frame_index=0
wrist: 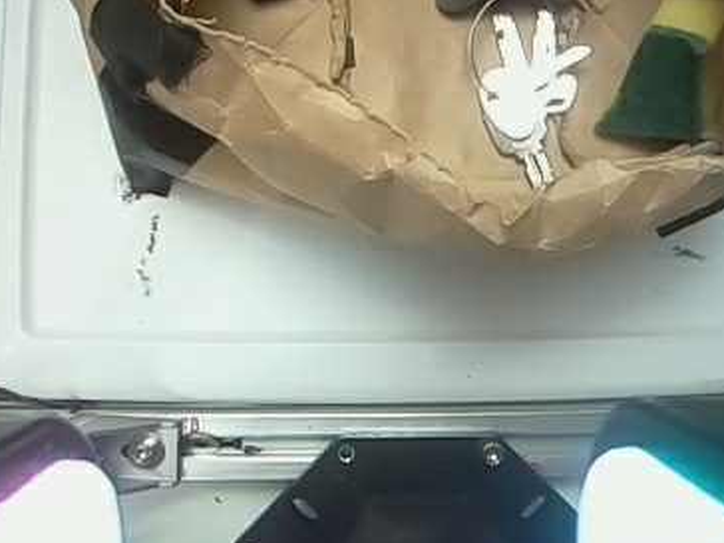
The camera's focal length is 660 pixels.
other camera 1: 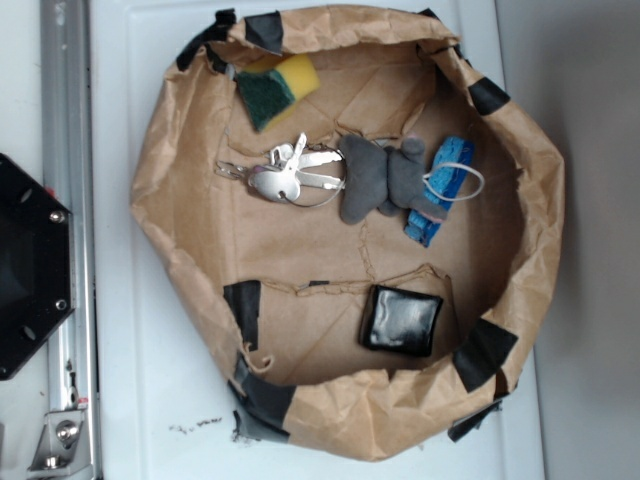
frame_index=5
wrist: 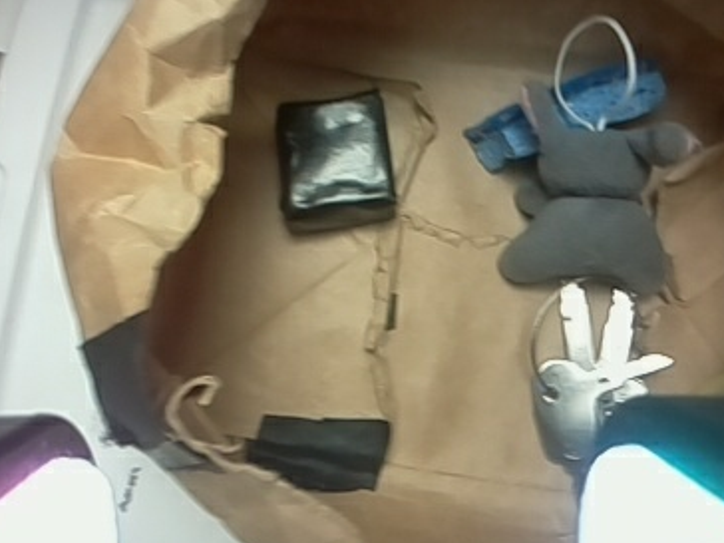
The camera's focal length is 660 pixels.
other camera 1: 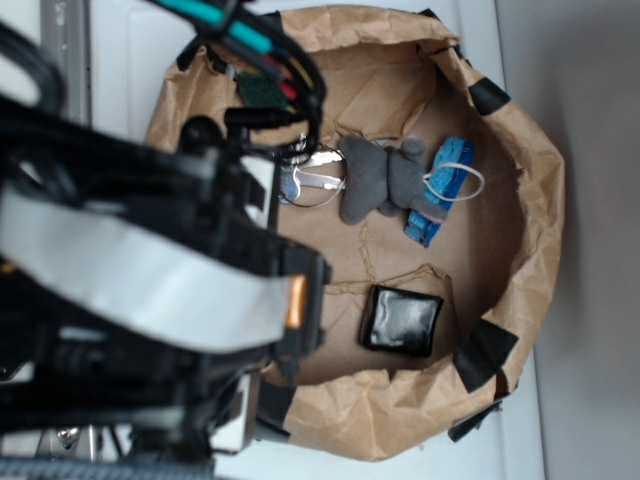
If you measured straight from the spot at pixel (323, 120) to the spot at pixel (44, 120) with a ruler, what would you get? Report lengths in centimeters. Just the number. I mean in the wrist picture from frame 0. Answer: 18.3
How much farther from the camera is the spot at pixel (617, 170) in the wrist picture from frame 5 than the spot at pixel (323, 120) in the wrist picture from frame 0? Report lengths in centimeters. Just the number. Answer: 6.3
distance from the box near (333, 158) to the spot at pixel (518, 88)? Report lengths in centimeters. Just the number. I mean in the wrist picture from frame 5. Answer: 8.6
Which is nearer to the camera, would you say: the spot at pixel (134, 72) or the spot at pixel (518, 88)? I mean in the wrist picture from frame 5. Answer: spot at pixel (134, 72)
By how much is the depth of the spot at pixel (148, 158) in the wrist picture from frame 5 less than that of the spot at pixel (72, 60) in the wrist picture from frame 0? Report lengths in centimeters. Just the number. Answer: 13.5
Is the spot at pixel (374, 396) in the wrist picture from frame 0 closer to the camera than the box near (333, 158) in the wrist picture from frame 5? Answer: No.
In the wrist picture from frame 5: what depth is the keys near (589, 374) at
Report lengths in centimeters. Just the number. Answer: 25.3
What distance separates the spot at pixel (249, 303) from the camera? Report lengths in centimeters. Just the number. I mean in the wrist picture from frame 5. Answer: 25.3
